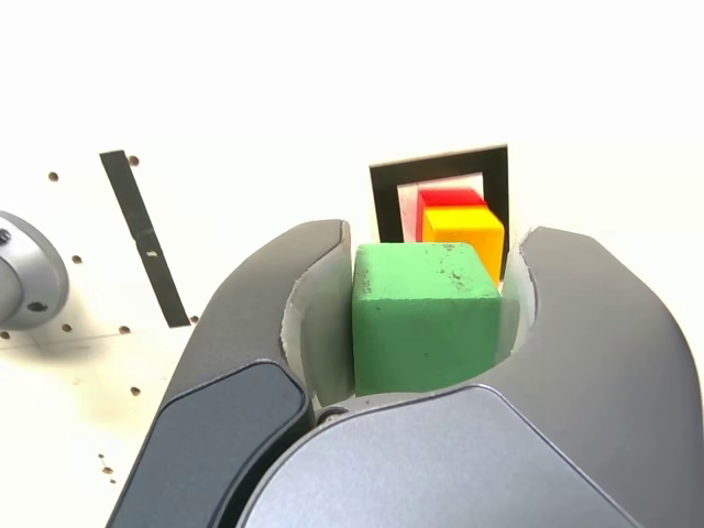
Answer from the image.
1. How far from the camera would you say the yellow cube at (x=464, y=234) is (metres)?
Around 0.242 m.
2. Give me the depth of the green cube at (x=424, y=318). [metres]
Around 0.109 m.
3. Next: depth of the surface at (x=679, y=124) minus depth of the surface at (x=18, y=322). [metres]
Around -0.054 m.
